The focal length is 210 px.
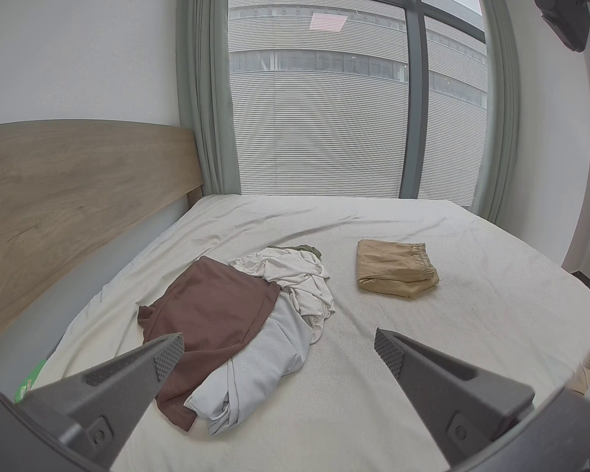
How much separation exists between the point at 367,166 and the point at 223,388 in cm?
161.6

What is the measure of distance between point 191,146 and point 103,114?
68.8cm

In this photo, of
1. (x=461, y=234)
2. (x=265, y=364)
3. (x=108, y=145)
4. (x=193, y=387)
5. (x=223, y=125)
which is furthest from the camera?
(x=223, y=125)

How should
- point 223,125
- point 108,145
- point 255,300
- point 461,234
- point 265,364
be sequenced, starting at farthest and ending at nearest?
1. point 223,125
2. point 461,234
3. point 108,145
4. point 255,300
5. point 265,364

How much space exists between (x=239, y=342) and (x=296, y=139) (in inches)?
54.37

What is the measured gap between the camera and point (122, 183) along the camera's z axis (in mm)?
563

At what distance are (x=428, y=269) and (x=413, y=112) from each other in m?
1.42

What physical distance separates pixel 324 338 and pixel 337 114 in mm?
1458

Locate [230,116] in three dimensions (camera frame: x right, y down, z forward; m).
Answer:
(-0.398, -0.767, 1.159)

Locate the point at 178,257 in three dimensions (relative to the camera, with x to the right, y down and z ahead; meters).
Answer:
(-0.379, 0.073, 0.607)

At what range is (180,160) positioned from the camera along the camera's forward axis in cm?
100.2

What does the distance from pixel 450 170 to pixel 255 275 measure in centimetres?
180.0

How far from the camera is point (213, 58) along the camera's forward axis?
0.94m

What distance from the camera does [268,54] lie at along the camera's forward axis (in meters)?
1.13

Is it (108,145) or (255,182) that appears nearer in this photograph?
(108,145)

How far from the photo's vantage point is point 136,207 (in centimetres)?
63.9

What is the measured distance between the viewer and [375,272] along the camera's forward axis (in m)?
0.54

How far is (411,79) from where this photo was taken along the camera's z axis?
1.23m

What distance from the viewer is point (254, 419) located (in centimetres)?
24.2

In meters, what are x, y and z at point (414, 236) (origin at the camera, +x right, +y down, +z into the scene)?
(0.526, 0.003, 0.845)

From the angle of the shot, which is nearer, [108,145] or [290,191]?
[108,145]

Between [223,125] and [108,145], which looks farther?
[223,125]

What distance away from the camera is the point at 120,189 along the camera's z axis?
55.2cm
